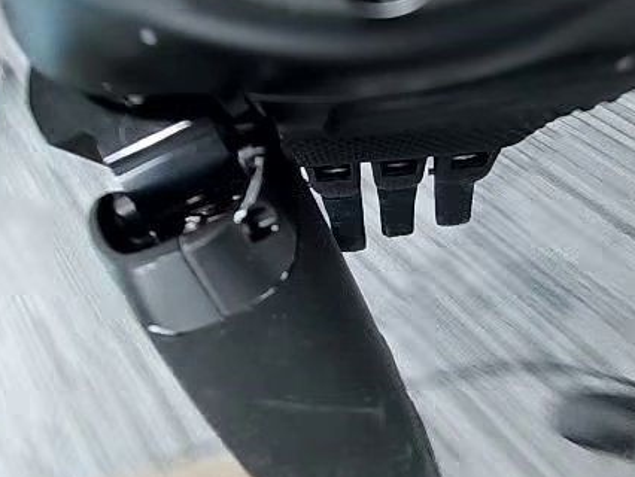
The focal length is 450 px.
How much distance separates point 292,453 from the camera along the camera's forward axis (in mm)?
73

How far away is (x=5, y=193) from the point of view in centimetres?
126.4

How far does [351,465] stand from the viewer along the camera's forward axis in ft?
0.246

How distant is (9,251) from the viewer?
3.917 feet

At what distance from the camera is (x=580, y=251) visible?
20.98 inches

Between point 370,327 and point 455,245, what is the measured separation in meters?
0.559

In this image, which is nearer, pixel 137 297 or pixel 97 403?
pixel 137 297

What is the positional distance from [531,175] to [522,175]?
0.035 feet

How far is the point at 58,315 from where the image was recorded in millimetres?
1031

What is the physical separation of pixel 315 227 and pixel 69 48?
0.037 metres

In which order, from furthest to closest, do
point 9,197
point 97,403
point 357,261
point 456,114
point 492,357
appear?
point 9,197, point 97,403, point 357,261, point 492,357, point 456,114

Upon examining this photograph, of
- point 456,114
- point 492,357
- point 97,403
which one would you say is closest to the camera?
point 456,114

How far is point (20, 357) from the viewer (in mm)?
1077

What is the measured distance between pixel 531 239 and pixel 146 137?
0.581 meters

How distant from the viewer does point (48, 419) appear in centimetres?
97.3

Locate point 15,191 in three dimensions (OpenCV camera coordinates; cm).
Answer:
(-78.8, -11.8, 123.8)

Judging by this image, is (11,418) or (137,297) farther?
(11,418)

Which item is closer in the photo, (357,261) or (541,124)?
(541,124)

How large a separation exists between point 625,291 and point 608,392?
0.385 ft

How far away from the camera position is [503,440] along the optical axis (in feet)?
1.702

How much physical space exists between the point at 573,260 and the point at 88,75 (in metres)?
0.587

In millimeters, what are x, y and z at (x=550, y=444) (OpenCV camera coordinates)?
(272, 241, 494)

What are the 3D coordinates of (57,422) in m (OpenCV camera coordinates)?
(-0.556, 0.395, 0.955)
